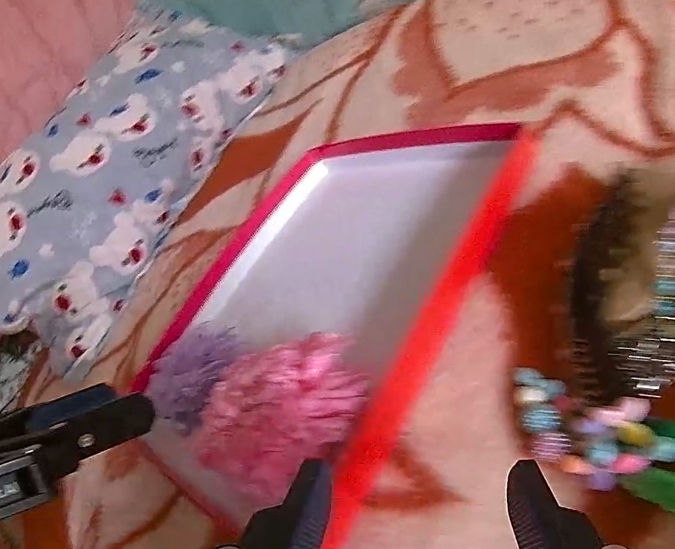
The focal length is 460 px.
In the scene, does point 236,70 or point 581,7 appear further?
point 236,70

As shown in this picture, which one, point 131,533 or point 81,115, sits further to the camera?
point 81,115

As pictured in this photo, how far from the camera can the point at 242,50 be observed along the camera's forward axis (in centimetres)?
61.1

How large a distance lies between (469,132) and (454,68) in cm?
15.4

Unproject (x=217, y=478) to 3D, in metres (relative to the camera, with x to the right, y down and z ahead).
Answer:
(-0.072, 0.112, 0.238)

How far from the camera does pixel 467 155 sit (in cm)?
31.7

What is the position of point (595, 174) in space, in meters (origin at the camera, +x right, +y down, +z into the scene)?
(0.161, -0.071, 0.258)

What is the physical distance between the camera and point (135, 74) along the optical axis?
534 mm

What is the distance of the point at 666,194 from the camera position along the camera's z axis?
196 mm

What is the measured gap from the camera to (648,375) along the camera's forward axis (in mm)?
162

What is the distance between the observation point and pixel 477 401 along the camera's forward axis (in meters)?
0.195

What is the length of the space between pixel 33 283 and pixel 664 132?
62.1cm

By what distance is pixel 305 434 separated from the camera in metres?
0.194

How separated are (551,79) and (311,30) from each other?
399mm

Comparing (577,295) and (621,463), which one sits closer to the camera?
(621,463)

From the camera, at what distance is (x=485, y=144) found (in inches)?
11.88

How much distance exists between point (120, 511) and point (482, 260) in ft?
0.921

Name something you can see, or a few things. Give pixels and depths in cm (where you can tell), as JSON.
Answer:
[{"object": "box", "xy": [451, 288], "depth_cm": 21.8}, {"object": "dark comb", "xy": [600, 295], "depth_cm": 18.1}, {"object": "beaded bracelet", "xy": [585, 429]}]
